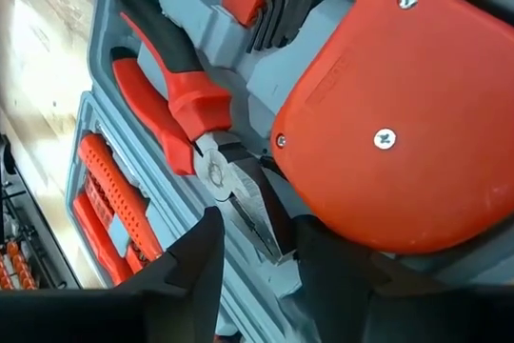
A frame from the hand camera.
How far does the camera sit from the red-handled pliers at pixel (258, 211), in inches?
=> roughly 3.9 inches
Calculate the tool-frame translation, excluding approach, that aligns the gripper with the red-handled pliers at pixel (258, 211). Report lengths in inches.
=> left: 0.1 inches / up: 0.4 inches
